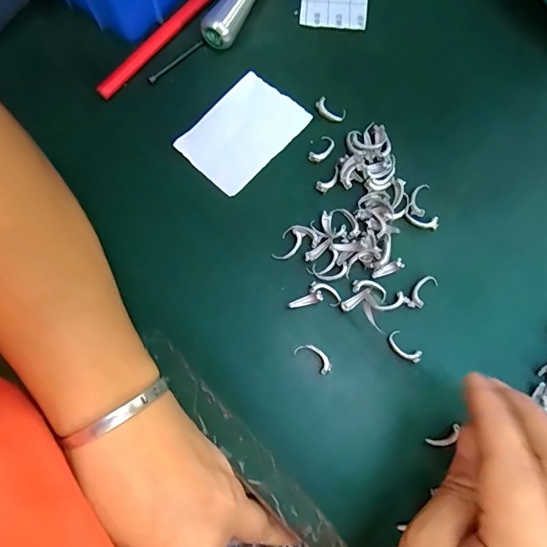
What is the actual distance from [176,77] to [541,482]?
0.297 metres

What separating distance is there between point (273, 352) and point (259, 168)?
0.117m

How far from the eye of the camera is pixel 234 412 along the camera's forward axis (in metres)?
0.249

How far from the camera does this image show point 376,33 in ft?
0.989

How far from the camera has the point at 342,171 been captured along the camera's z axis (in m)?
0.275

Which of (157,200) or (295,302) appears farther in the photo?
(157,200)

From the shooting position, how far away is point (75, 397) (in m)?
0.194

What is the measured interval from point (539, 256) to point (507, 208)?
0.035 metres

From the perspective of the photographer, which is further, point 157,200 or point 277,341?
point 157,200

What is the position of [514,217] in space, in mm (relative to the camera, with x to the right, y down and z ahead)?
(151, -35, 275)

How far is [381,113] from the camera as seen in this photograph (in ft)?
0.941

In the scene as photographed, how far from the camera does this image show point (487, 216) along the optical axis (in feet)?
0.904

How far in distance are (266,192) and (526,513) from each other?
20.7 centimetres

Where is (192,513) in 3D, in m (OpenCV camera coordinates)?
(-0.038, 0.112, 0.205)

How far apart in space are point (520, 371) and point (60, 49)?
0.362 meters

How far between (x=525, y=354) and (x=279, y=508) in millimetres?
165

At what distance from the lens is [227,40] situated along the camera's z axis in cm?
28.6

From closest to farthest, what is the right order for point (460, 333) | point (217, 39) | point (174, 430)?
point (174, 430), point (460, 333), point (217, 39)

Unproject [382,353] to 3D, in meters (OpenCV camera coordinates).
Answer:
(0.063, 0.046, 0.256)

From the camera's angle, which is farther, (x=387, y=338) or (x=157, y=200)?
(x=157, y=200)

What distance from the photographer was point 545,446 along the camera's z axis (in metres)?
0.177

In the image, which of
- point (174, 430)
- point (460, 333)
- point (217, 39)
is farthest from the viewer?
point (217, 39)

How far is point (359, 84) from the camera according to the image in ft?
0.957
